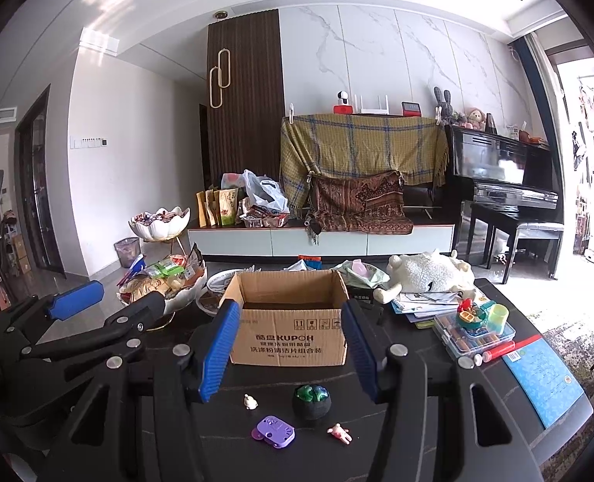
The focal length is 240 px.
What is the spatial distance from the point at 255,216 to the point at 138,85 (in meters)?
2.407

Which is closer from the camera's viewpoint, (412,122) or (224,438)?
(224,438)

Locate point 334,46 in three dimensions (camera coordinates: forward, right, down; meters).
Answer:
(1.468, 0.329, -1.610)

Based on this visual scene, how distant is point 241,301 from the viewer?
0.521 meters

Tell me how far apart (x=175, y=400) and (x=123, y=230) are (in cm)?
278.0

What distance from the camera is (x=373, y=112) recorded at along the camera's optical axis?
1465 millimetres

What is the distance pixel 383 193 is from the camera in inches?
64.40

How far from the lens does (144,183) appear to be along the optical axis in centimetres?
242.7

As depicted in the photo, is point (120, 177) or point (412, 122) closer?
point (412, 122)

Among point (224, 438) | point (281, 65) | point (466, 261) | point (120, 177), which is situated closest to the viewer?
point (224, 438)

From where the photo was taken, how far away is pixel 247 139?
179.5cm

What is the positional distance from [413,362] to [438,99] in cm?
212.7

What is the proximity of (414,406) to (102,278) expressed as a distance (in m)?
2.603

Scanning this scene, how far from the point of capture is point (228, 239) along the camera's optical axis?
1.652m

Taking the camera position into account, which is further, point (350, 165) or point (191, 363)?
point (350, 165)

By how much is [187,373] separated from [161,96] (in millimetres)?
3611

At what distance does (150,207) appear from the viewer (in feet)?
8.444

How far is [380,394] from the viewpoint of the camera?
63 millimetres

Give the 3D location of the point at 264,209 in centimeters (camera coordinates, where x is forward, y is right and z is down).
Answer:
(167.3, -22.8, -22.3)

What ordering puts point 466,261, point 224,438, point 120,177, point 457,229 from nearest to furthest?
point 224,438, point 457,229, point 466,261, point 120,177

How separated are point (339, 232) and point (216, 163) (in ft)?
3.905

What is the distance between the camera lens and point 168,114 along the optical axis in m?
2.681

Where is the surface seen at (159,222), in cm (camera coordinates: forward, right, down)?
(55.3, -36.2, -4.8)
